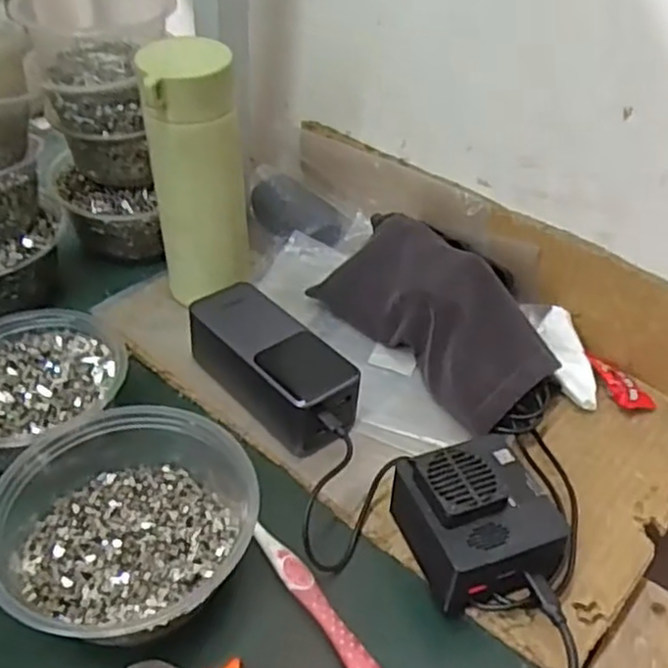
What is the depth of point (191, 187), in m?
0.49
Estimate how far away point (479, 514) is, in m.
0.37
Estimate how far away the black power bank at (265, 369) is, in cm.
49.1
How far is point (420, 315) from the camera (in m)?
0.49
